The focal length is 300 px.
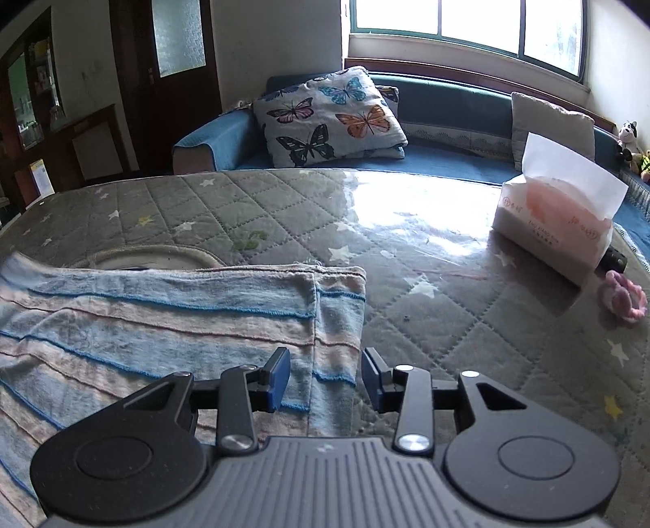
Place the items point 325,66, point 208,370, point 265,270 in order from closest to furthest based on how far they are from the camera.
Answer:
1. point 208,370
2. point 265,270
3. point 325,66

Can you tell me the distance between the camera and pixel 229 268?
0.807 ft

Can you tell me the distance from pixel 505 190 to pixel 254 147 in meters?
1.323

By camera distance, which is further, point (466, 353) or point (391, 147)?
point (391, 147)

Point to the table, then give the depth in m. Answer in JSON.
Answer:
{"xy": [467, 325], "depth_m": 0.196}

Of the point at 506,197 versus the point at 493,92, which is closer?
the point at 506,197

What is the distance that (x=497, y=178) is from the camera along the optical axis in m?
1.184

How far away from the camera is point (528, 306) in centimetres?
20.4

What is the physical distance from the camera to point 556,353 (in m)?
0.169

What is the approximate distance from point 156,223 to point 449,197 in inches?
13.76

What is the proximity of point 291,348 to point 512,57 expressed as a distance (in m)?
2.624

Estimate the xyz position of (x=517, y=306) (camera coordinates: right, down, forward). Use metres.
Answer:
(0.153, 0.020, 0.205)

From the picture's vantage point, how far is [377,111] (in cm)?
119.7

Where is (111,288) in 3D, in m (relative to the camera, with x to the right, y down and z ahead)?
(-0.203, 0.007, 0.236)

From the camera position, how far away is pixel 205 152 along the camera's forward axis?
101.9 centimetres

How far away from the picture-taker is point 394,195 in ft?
1.088

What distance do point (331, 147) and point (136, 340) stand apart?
119.4 centimetres

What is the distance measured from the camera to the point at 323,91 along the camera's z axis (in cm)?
120.8
